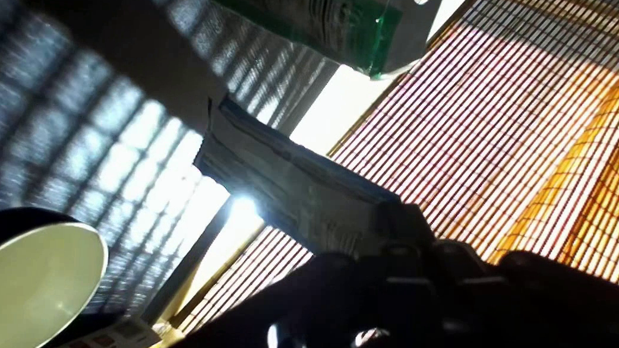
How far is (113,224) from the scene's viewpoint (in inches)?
17.35

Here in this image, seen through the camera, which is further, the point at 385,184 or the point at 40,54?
the point at 385,184

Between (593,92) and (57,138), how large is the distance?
4.471 ft

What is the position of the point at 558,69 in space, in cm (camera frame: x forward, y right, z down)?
(126.9, 73.5, -30.8)

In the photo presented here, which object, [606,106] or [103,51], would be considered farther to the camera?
[606,106]

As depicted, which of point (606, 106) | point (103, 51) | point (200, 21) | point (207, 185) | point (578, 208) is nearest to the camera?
point (103, 51)

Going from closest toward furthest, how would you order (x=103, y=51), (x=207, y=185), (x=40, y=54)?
(x=40, y=54), (x=103, y=51), (x=207, y=185)

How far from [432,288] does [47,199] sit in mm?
352

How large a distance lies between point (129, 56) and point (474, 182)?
3.422 ft

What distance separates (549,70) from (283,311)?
1.412m

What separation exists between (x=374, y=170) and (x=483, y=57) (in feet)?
1.596

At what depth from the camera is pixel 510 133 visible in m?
1.226

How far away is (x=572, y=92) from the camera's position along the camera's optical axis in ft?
4.063

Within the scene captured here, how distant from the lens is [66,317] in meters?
0.346

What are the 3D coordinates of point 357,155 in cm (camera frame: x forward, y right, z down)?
(126.3, 14.1, -5.4)

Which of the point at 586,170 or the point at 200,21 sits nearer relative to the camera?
the point at 200,21

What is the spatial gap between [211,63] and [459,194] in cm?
92.6

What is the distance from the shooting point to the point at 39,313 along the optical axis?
33.8 cm

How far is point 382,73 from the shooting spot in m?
0.332

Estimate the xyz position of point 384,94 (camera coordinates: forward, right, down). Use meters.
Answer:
(1.309, 0.225, -0.241)

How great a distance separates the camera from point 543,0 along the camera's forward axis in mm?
1350

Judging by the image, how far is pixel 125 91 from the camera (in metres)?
0.371

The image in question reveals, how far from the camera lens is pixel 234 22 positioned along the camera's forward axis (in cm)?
44.6
